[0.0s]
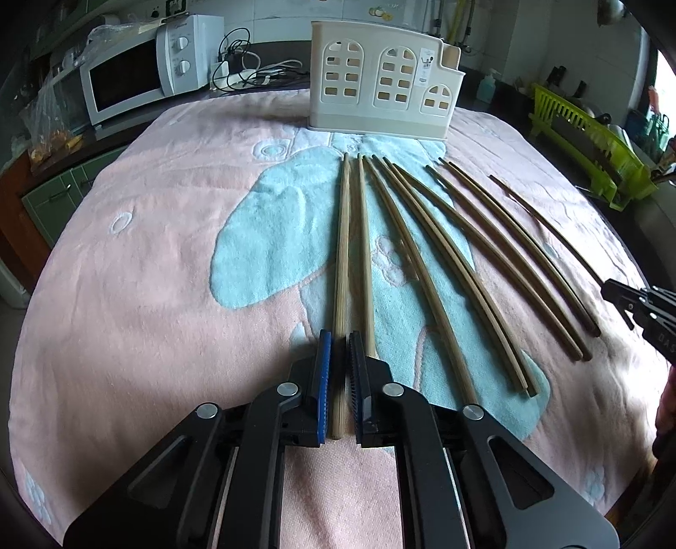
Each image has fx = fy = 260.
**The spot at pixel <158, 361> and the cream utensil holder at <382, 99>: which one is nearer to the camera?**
The spot at pixel <158, 361> is the nearer one.

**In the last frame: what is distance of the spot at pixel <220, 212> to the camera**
Approximately 179 millimeters.

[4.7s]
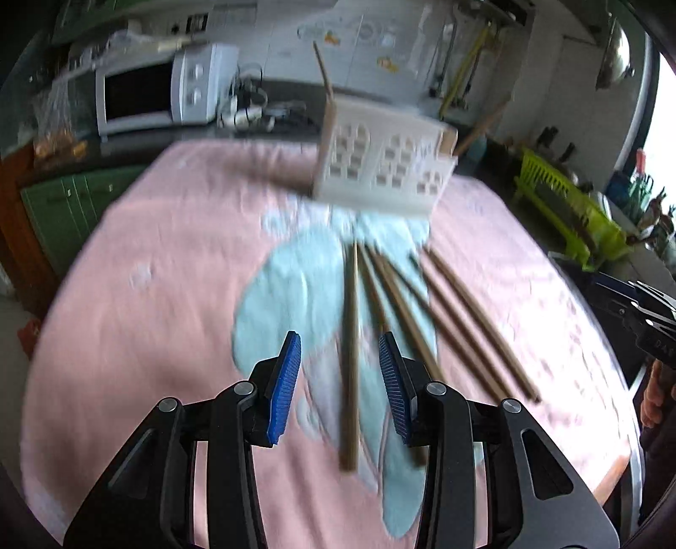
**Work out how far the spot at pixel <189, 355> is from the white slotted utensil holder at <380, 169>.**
It comes to 298 millimeters.

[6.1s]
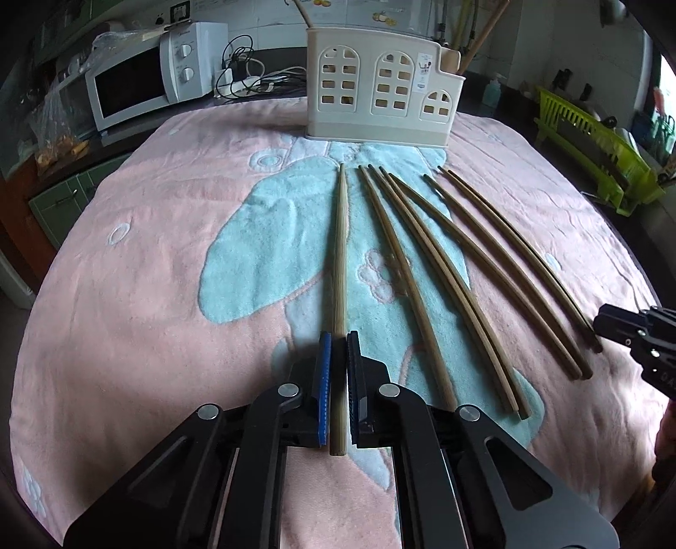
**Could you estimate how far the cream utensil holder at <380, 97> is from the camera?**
Its depth is about 248 millimeters.

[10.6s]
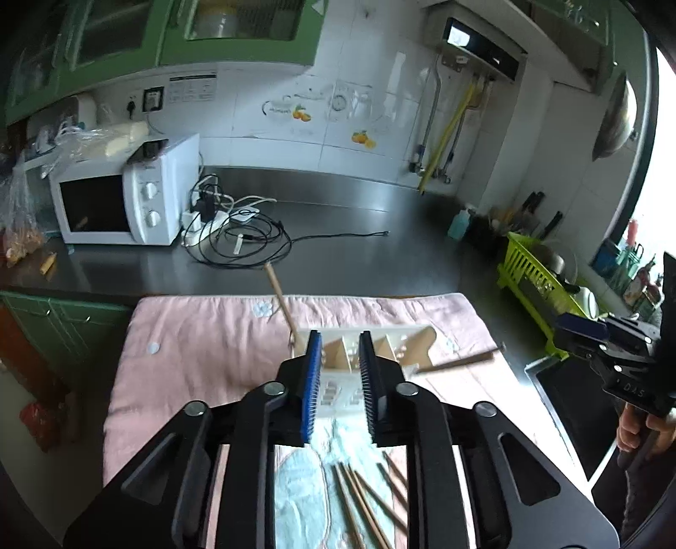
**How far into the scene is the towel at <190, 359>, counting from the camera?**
Somewhere near 361 millimeters.

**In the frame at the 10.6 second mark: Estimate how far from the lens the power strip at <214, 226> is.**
Somewhere near 678 millimeters.

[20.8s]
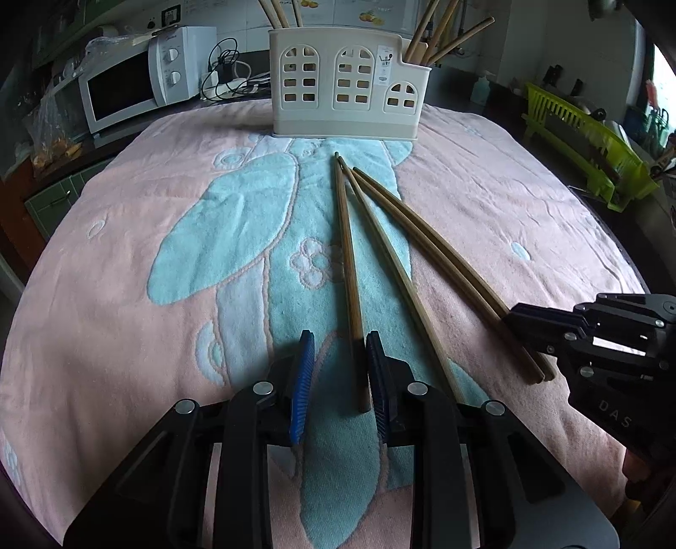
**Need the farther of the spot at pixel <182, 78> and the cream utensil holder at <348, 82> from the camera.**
My answer is the spot at pixel <182, 78>.

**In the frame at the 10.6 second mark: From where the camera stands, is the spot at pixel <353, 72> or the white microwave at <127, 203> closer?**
The white microwave at <127, 203>, it seems.

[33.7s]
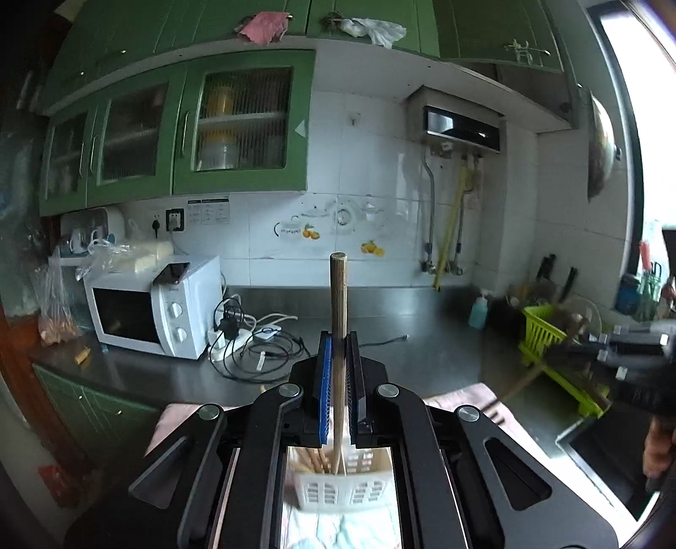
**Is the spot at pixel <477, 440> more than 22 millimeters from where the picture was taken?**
Yes.

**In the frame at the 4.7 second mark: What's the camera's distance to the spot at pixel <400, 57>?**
Approximately 770 millimeters.

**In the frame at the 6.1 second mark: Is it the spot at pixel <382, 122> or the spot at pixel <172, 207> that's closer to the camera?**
The spot at pixel <172, 207>, I think.

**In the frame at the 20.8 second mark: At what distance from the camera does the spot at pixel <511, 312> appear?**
I'd say 132 millimeters.

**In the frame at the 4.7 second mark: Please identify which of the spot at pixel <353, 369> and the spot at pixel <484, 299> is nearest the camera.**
I'd say the spot at pixel <353, 369>.

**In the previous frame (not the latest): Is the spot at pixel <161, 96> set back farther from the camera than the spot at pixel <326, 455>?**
Yes.

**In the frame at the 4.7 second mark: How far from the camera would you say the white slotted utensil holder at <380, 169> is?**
It's 317 millimeters away.

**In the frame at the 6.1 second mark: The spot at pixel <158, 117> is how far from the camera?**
It's about 478 millimeters away.

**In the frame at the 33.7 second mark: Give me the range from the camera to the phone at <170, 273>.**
Depth: 593 millimeters.

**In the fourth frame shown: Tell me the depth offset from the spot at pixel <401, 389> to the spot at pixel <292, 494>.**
Around 165 millimeters deeper.

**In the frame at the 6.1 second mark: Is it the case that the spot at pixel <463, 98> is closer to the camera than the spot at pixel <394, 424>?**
No.

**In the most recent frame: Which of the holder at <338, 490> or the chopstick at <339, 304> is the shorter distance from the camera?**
Closer: the chopstick

